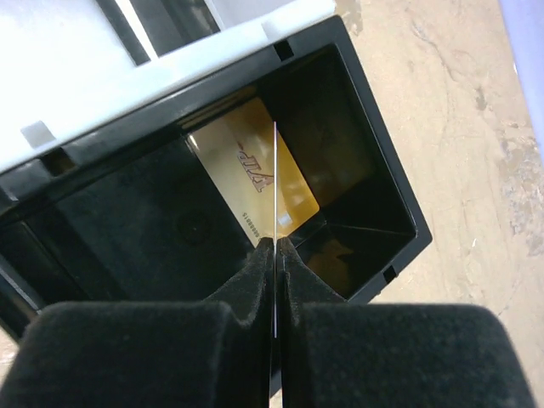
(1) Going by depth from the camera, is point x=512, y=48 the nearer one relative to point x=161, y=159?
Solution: No
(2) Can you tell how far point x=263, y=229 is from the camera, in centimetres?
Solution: About 21.4 cm
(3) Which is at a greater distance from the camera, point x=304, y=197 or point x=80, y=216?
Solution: Point x=304, y=197
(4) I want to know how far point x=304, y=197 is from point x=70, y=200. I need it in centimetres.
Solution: About 13.5 cm
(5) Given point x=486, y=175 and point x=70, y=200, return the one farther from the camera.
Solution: Point x=486, y=175
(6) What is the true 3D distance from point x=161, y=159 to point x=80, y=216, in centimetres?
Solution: About 5.0 cm
